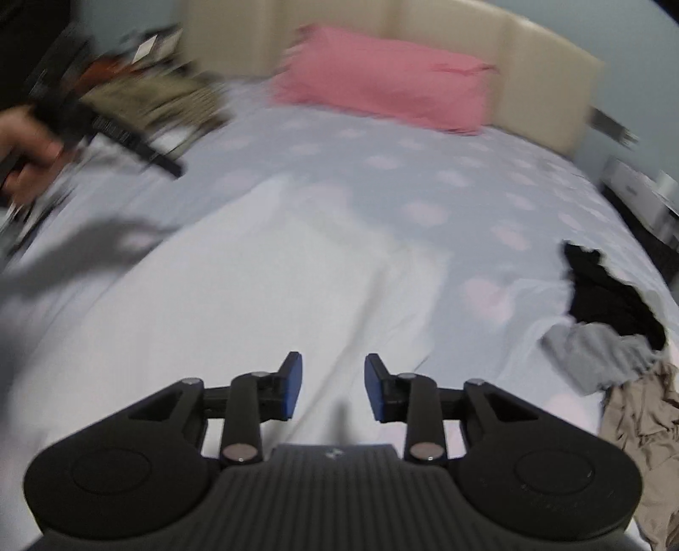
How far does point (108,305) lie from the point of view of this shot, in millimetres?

Approximately 264 millimetres

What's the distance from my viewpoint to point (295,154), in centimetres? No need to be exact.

Approximately 56 centimetres

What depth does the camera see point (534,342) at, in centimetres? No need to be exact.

Approximately 29 centimetres

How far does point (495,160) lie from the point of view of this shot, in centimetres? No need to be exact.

Approximately 71 centimetres

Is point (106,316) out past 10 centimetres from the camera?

Yes

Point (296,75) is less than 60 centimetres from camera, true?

No

